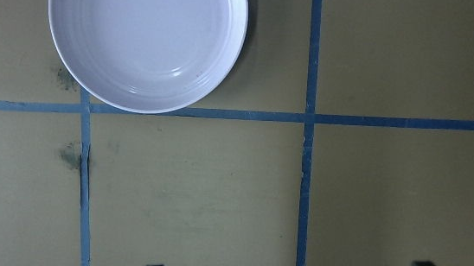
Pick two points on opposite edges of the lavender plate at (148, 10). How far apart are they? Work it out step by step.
Real span ≈ 19.9 cm
Edge pixels: (48, 17), (247, 17)
Span in pixels = 247 − 48 = 199 px
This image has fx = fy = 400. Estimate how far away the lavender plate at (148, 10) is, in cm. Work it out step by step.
Depth = focal length × real span ÷ span in pixels = 400 × 19.9 ÷ 199 = 40.0 cm
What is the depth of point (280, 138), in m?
0.420
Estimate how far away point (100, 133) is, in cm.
43.3
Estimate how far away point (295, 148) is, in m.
0.420
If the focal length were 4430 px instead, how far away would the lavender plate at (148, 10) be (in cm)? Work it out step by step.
Depth = focal length × real span ÷ span in pixels = 4430 × 19.9 ÷ 199 = 443.0 cm
